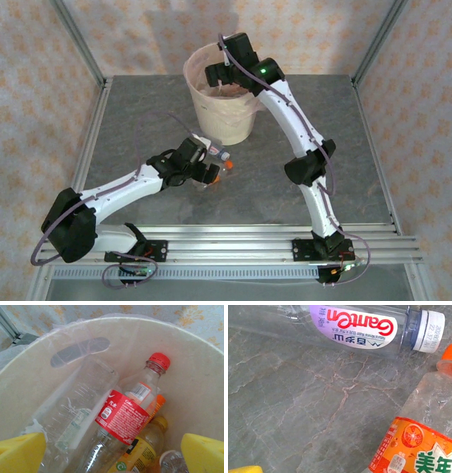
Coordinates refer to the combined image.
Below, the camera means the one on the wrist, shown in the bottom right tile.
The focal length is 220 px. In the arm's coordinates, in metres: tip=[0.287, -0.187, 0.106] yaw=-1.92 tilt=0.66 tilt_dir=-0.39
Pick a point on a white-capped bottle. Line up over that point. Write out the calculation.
White-capped bottle: pixel (350, 322)
Where the gripper would land: (370, 457)
Offset right in the image ≈ -0.013 m
Offset up in the image ≈ 0.092 m
Image right, in the arm's axes = (cos(yaw), sin(yaw)) = (cos(-1.92), sin(-1.92)) = (-0.342, -0.940)
Image up, in the arm's axes = (-sin(yaw), cos(yaw)) = (0.940, -0.342)
Move = offset right * image right + offset up * image up = -0.013 * (-0.342, -0.940) + 0.092 * (0.940, -0.342) = (0.091, -0.019) m
Goal = tip + move = (0.287, -0.187) + (0.091, -0.019) = (0.378, -0.206) m
Length of the move = sqrt(0.091^2 + (-0.019)^2) = 0.093 m
Already lined up (within 0.02 m)? 0.093 >= 0.02, so no
